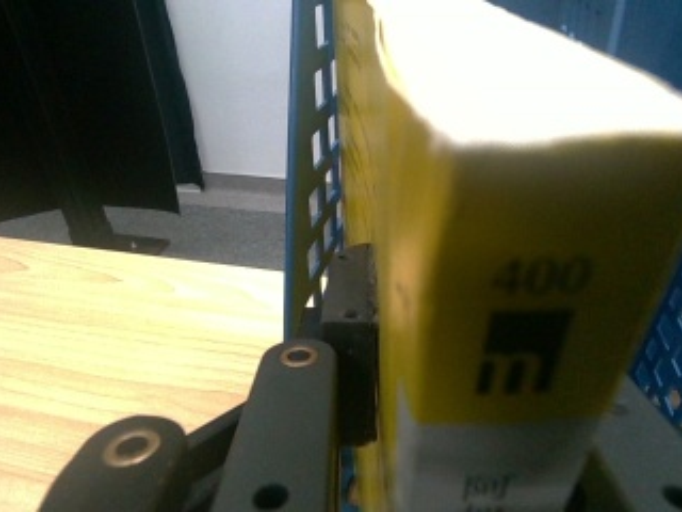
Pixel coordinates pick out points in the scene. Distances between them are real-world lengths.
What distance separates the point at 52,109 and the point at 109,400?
128.2 cm

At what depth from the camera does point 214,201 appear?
1.937m

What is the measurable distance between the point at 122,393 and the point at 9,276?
0.199 meters

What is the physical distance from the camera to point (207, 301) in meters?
0.371

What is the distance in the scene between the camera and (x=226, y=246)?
164.7 centimetres

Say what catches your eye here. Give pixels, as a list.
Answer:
- thick yellow book (514, 214)

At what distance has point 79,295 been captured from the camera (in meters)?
0.385

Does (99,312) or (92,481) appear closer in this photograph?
(92,481)

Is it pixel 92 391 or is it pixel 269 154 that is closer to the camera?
pixel 92 391

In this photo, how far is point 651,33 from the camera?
0.185 m

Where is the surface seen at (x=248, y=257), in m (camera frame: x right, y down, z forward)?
(-0.308, 0.003, 1.582)

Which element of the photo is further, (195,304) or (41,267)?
(41,267)

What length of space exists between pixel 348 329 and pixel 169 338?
29.0 cm

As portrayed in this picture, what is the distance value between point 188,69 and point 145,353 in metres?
1.671

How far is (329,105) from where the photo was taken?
0.161 metres

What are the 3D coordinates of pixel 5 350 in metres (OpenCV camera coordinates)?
(-0.233, 0.066, 0.336)

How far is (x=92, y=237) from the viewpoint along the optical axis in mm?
1514

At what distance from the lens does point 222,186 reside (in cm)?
198.0
